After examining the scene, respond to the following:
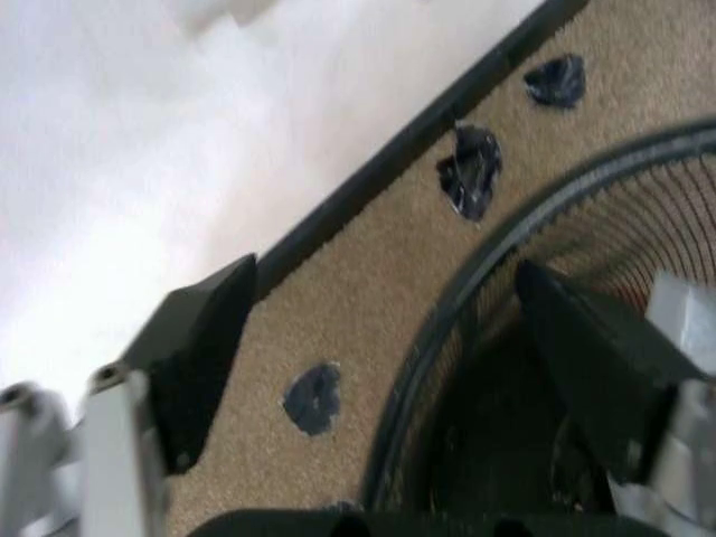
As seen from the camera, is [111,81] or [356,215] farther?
[356,215]

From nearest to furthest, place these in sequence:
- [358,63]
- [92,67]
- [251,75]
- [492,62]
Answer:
[92,67] → [251,75] → [358,63] → [492,62]

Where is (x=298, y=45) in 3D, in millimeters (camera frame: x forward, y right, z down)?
(210, -33, -98)

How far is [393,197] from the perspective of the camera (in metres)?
0.396

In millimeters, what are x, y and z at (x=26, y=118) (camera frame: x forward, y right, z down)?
(154, -140, -49)

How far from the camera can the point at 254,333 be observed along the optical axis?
1.312ft

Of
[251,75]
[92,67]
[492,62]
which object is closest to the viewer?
[92,67]

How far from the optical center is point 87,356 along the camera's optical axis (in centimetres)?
28.9

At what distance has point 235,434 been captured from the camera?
15.11 inches

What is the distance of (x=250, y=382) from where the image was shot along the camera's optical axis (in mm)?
392

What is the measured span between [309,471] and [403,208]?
22.6cm

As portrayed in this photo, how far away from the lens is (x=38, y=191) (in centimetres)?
17.8

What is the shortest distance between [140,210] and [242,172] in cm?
6.6

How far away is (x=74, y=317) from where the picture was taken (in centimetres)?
25.1

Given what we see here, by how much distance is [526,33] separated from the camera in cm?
35.1

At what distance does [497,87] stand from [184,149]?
12.94 inches

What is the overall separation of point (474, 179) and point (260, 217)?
22.4cm

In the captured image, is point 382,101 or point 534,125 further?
point 534,125

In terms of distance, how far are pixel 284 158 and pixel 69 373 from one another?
0.216 metres

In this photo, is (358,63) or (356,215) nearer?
(358,63)

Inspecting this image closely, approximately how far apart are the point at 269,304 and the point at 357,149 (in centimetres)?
16.8

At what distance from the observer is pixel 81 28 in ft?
0.472

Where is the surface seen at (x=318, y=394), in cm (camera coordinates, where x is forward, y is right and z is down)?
(38.0, -3.8, 9.5)
